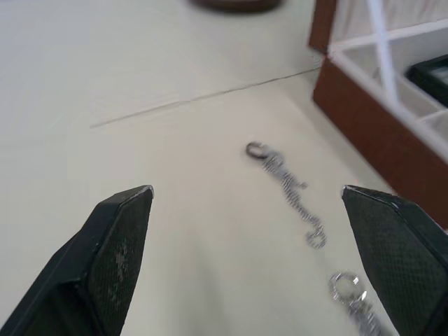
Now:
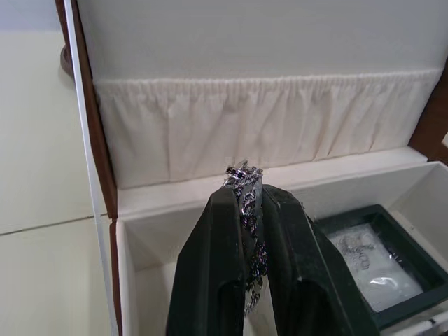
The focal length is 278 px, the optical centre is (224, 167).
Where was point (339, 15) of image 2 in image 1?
out of view
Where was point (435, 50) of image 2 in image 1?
out of view
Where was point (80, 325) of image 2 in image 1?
[290, 128]
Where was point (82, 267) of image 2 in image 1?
[272, 107]
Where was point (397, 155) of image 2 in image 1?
out of view
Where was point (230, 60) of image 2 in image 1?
out of view
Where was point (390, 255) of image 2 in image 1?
out of view
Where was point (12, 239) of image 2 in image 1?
[218, 99]
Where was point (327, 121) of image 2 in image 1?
out of view
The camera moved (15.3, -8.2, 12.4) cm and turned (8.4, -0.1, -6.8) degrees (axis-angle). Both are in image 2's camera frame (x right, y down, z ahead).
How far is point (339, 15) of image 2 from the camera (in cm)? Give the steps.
In image 1: out of view, so can't triangulate
Depth ≈ 14.8 cm
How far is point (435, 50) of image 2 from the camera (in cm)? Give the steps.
In image 1: out of view, so can't triangulate
Depth ≈ 18.0 cm
